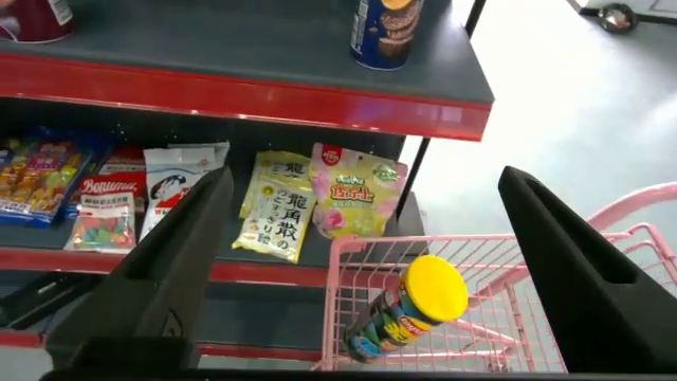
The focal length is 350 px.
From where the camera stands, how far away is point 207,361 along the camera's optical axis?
3.292 ft

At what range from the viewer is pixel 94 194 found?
693 mm

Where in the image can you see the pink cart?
(464, 238)

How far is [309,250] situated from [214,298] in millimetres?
481

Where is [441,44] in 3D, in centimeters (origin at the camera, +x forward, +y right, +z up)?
(44.3, 12.9, 19.4)

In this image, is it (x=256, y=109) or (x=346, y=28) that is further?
(x=346, y=28)

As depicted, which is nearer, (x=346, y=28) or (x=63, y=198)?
(x=346, y=28)

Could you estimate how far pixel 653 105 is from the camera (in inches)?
90.95

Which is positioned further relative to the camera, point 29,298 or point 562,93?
point 562,93

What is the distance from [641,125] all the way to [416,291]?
261.2 cm

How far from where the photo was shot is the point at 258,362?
1003mm

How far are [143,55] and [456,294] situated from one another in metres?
0.404

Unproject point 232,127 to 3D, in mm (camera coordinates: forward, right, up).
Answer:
(805, -249, 161)

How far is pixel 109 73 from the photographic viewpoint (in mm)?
347

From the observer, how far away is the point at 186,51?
36.7 centimetres

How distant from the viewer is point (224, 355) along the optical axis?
0.995m

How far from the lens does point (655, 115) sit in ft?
7.357

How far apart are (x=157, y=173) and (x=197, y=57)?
1.450 ft
